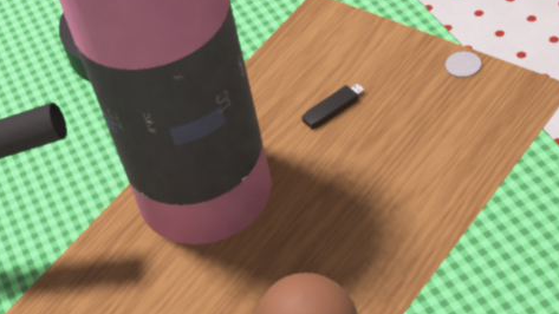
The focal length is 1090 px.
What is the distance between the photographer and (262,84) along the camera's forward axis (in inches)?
29.90

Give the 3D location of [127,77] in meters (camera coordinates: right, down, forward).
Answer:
(-0.080, -0.042, 0.566)

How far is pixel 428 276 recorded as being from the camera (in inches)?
25.15

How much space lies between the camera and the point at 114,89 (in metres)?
0.58

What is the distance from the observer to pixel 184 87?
576mm

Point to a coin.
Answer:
[463,64]

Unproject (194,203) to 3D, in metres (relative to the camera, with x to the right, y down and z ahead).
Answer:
(-0.051, 0.028, 0.646)

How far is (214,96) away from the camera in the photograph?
59.3cm

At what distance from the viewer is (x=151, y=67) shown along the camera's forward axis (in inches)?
22.03

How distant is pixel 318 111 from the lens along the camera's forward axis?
2.382ft

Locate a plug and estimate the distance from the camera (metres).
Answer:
[331, 106], 0.727 metres

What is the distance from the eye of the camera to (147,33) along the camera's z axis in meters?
0.54
